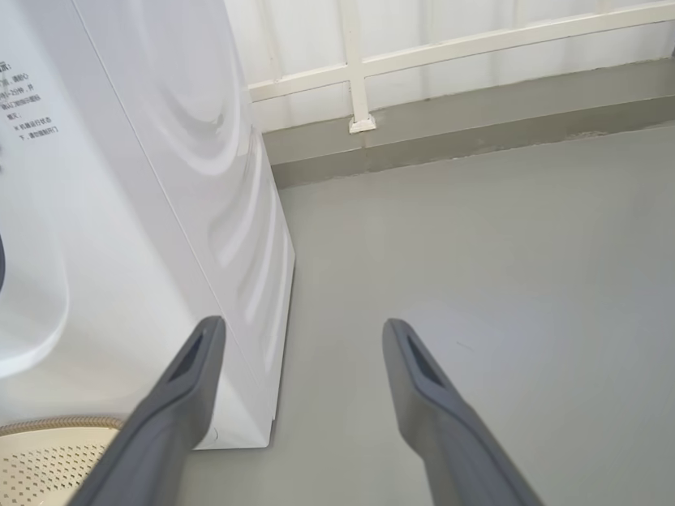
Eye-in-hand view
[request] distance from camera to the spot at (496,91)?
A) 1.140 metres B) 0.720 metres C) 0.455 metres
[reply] A) 1.140 metres
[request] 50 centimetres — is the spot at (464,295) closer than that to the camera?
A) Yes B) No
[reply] B) No
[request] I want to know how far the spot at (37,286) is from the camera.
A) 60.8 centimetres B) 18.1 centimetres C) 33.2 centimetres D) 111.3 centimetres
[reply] C) 33.2 centimetres
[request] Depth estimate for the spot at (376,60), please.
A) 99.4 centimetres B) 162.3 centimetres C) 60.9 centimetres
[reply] A) 99.4 centimetres
